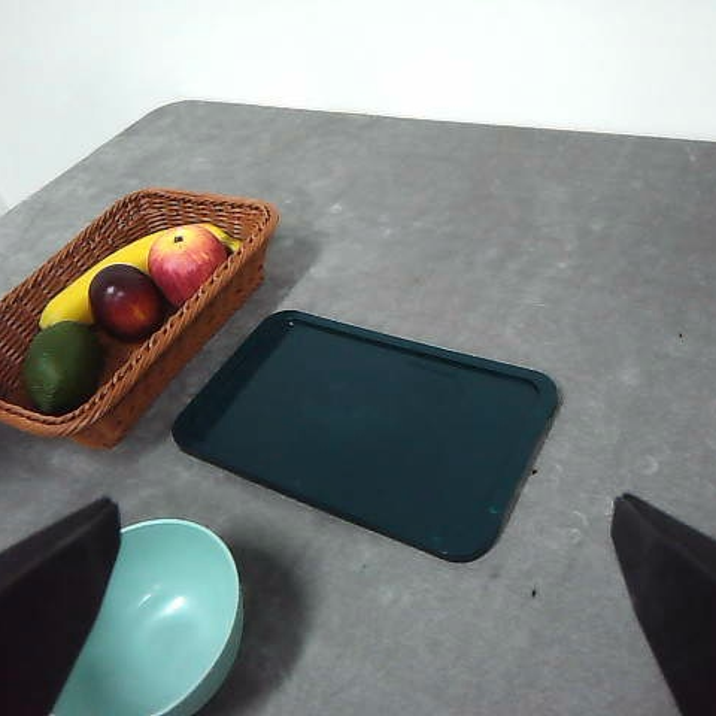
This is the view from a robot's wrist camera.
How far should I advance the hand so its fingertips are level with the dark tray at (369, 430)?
0.336 meters forward.
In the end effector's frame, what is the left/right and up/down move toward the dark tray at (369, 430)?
0.002 meters right, then 0.157 meters down.
